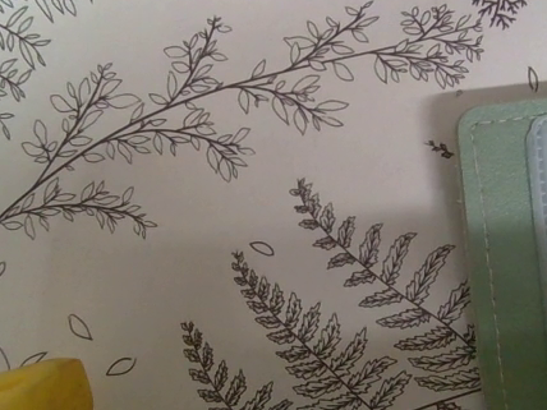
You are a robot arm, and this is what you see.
depth at the spot at pixel (123,382) = 108 mm
distance camera to the spot at pixel (281,328) = 103 mm
distance camera to the spot at pixel (239,171) = 106 mm
the spot at pixel (101,376) distance from viewpoint = 109 mm
the spot at pixel (472,115) ↔ the spot at pixel (239,171) distance = 49 mm
distance camera to the spot at pixel (59,231) = 112 mm
the spot at pixel (472,115) distance from lens = 98 mm
lens-to-spot at pixel (253,28) distance = 107 mm
